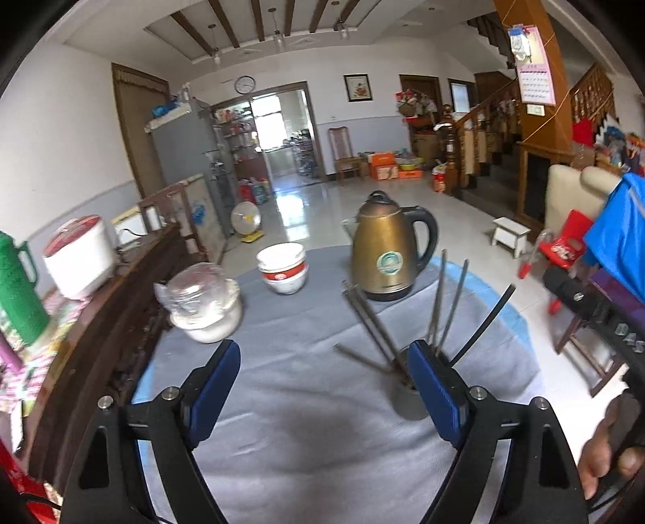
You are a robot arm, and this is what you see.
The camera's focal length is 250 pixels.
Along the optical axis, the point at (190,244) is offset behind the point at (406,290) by 0.94 meters.
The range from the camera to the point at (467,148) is 2.40 meters.
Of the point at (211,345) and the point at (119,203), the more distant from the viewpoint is the point at (119,203).
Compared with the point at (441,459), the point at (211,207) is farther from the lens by 2.14 meters.
